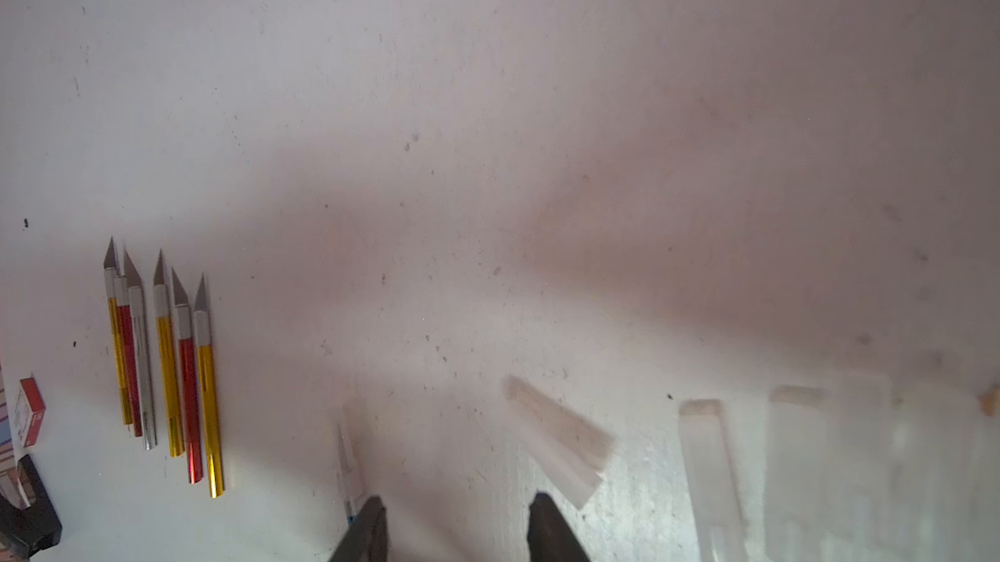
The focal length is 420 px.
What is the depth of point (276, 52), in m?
0.212
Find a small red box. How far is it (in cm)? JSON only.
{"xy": [30, 411], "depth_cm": 43.7}
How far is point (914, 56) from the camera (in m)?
0.101
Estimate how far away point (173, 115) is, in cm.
26.6
